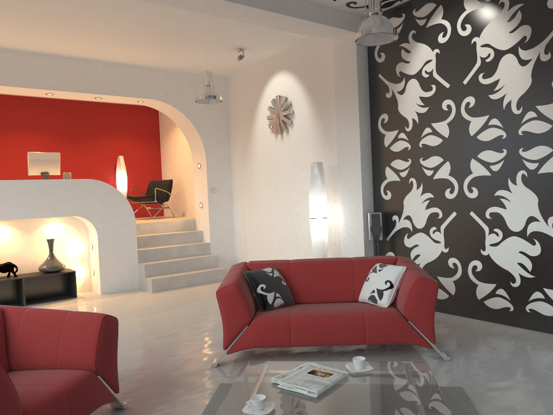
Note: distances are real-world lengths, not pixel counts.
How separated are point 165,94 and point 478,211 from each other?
17.1 feet

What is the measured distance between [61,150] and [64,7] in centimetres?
506

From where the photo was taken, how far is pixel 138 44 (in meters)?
6.51

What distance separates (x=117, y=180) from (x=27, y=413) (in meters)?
8.24

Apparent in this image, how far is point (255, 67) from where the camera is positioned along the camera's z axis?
783cm

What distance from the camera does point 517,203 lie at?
179 inches

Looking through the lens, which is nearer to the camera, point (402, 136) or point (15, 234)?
point (402, 136)

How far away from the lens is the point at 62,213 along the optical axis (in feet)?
22.5

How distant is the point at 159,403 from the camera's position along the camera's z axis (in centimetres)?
325

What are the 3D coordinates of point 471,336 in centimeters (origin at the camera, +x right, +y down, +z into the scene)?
(180, 118, 440)

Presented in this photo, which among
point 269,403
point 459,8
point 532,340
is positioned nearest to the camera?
point 269,403

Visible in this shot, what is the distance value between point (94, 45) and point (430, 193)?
15.7 ft

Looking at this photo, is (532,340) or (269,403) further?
(532,340)

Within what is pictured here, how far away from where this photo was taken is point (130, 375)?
3.81 metres

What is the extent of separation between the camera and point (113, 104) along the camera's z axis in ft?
33.9

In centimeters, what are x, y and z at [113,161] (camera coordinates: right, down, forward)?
(-352, -98, 1031)

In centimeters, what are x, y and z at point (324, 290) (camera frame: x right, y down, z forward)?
(44, 77, 443)

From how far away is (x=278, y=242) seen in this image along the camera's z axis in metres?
7.58

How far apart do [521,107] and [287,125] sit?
3511mm

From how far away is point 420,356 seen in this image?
12.9 feet

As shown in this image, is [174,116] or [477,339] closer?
[477,339]

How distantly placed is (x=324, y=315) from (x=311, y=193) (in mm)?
2543

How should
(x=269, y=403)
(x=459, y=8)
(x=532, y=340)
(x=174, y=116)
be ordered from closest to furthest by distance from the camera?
1. (x=269, y=403)
2. (x=532, y=340)
3. (x=459, y=8)
4. (x=174, y=116)
